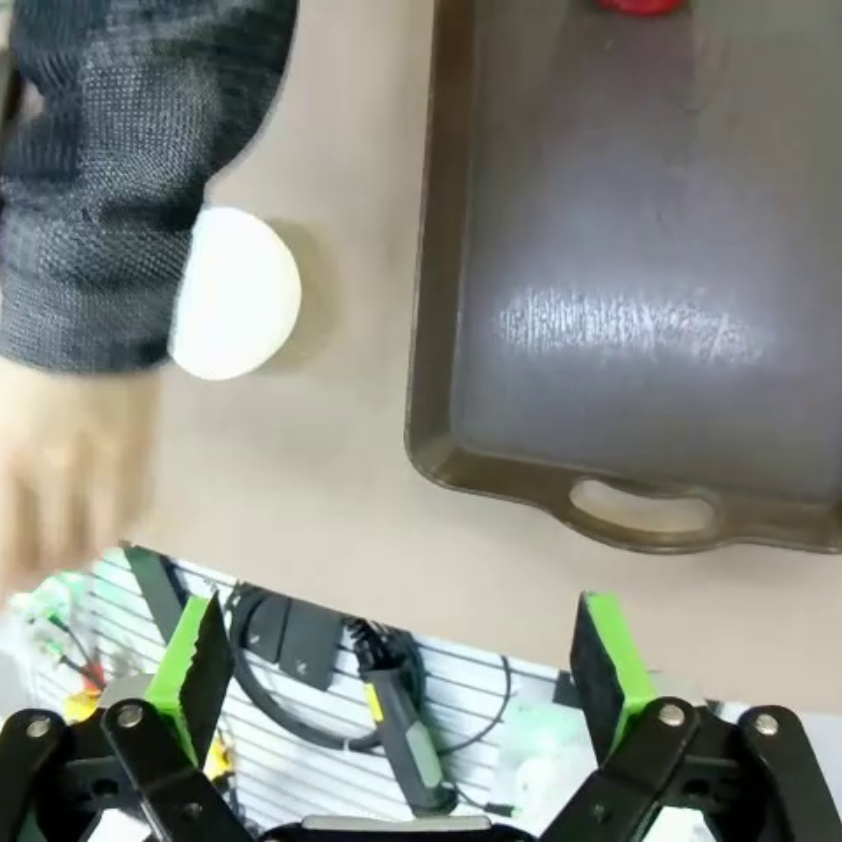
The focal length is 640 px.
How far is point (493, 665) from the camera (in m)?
0.569
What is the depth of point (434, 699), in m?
0.601
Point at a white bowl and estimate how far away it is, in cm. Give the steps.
Location: (241, 288)
Opposite edges: (221, 379), (258, 220)
Apparent size = sqrt((258 - 221)^2 + (379 - 220)^2) = 163 px
Physical size: about 10.5 cm
Distance from the camera = focal length * physical size / apparent size = 640 * 10.5 / 163 = 41.2 cm
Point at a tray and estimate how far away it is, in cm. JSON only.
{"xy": [667, 297], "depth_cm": 32.7}
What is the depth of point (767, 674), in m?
0.331
